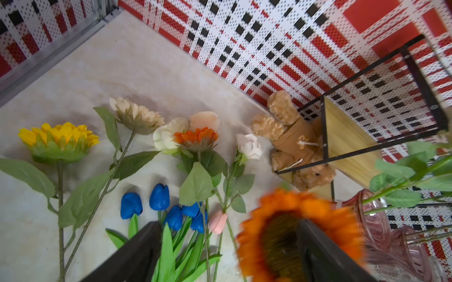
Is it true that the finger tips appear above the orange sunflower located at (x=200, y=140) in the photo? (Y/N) N
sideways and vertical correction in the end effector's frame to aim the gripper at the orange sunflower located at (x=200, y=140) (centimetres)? 5 cm left; 5 cm down
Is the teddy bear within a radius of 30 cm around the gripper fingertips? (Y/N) N
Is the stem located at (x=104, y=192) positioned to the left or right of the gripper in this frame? Left
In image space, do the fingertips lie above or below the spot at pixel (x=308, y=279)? Above
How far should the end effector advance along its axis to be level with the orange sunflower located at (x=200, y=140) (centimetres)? 21 cm
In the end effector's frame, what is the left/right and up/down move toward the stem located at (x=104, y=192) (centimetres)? 21 cm left; 10 cm down
